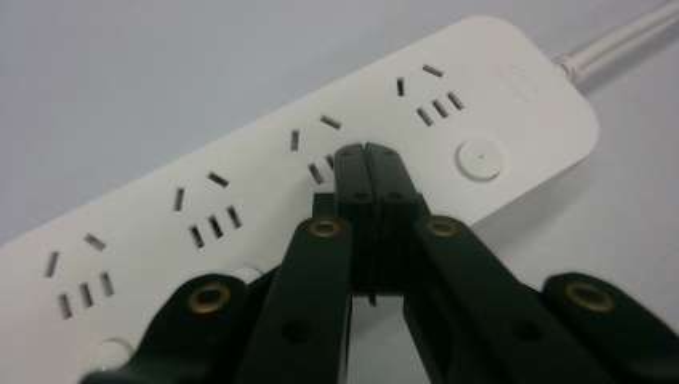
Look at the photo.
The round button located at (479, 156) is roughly 1.5 centimetres across.
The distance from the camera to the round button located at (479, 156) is 11.4 centimetres.
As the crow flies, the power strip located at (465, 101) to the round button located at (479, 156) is 2.2 centimetres.
